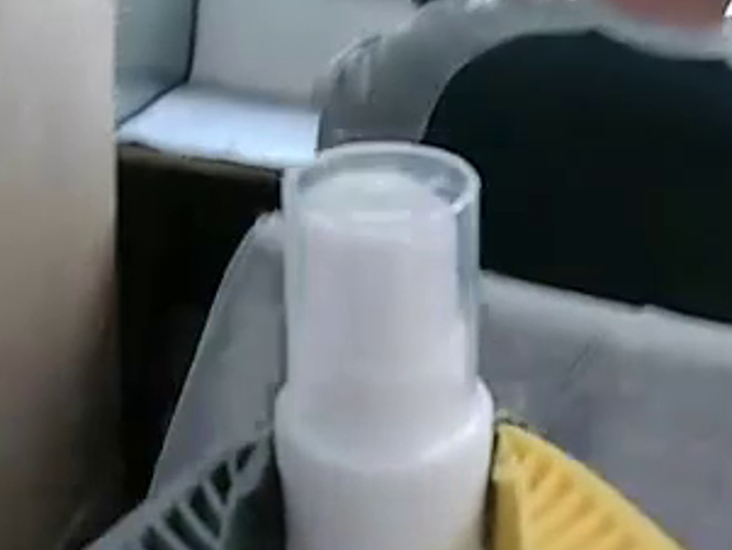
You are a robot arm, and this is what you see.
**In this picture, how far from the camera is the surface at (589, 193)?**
roughly 76.5cm

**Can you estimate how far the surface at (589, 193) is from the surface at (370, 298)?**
roughly 68.1cm

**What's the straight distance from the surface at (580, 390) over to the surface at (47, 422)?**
roughly 93.0cm

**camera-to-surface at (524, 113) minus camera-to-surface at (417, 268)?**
roughly 66.7cm

